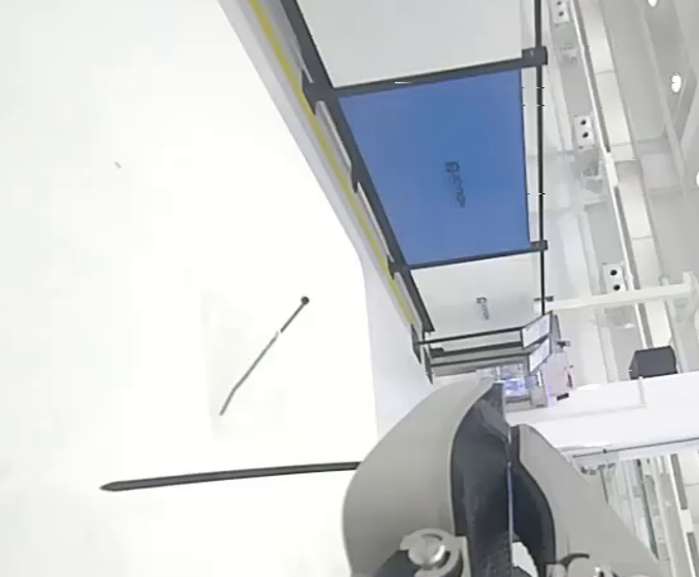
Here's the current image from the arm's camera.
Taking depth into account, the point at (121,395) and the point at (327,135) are 226 centimeters apart.
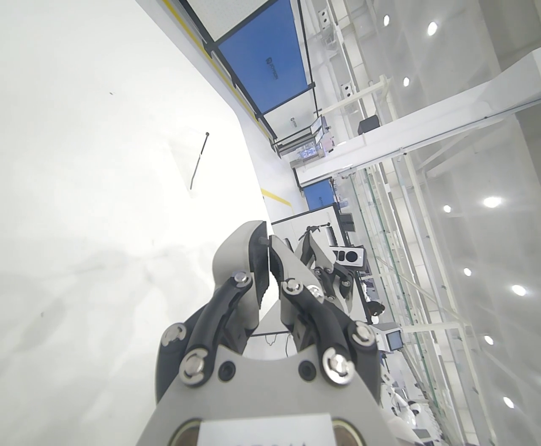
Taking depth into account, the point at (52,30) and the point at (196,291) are 29 centimeters apart.
